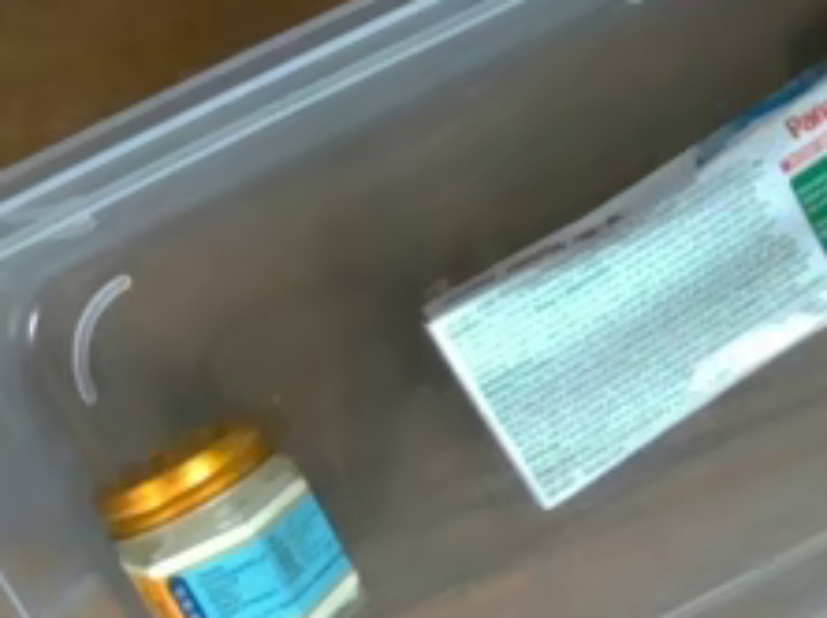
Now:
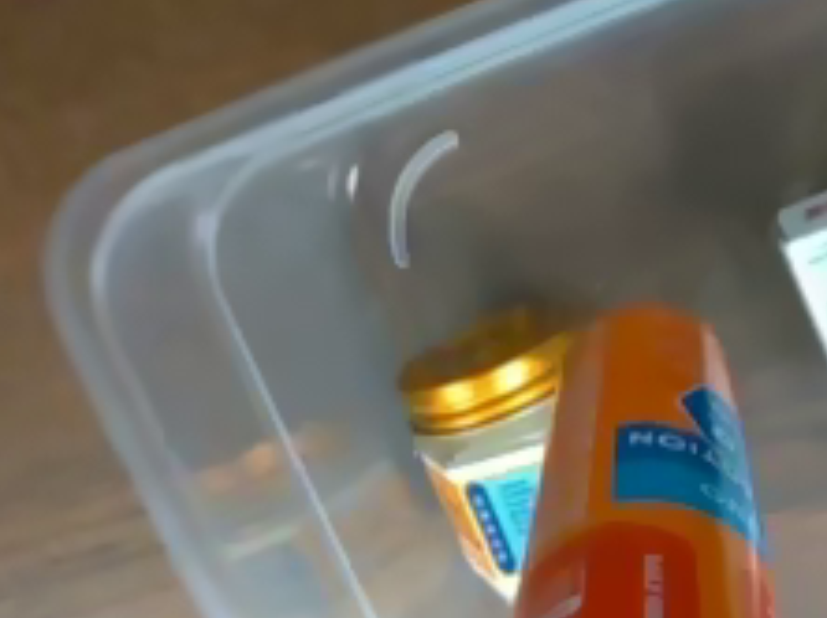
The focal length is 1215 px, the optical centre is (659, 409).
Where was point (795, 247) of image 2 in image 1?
[437, 326]
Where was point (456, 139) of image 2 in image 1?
[129, 281]
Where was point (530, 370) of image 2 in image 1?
[216, 461]
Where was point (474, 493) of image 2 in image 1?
[176, 585]
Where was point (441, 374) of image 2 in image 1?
[132, 480]
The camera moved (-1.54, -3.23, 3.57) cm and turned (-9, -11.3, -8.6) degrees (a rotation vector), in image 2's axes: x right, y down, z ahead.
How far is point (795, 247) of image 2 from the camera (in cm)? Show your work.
Match in image 1: (437, 326)
Lens distortion: small
Without the rotation = (437, 326) rotated by (9, 11.3, 8.6) degrees = (706, 119)
Disparity in y = 119 - 247 = -128 px
Pixels from centre = 119 - 409 = -290 px
Depth = (focal length · move down - pixels from centre · move ahead) / disparity = (1215 · (-3.23) - (-290) · 3.57) / (-128) = (-3924.45 - (-1035.3)) / (-128) = -2889.15 / (-128) = 22.6 cm
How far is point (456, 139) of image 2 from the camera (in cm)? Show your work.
Match in image 1: (129, 281)
Lens distortion: small
Without the rotation = (129, 281) rotated by (9, 11.3, 8.6) degrees = (420, 38)
Disparity in y = 38 - 139 = -101 px
Pixels from centre = 38 - 409 = -371 px
Depth = (focal length · move down - pixels from centre · move ahead) / disparity = (1215 · (-3.23) - (-371) · 3.57) / (-101) = (-3924.45 - (-1324.47)) / (-101) = -2599.98 / (-101) = 25.7 cm
